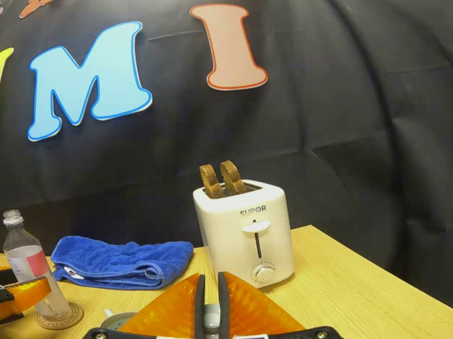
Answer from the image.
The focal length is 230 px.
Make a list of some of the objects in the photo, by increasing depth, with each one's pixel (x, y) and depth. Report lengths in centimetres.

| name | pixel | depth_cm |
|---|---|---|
| clear plastic bottle | [25, 254] | 21.1 |
| white toaster | [246, 236] | 28.2 |
| blue towel | [83, 261] | 42.7 |
| blue letter M | [110, 61] | 47.3 |

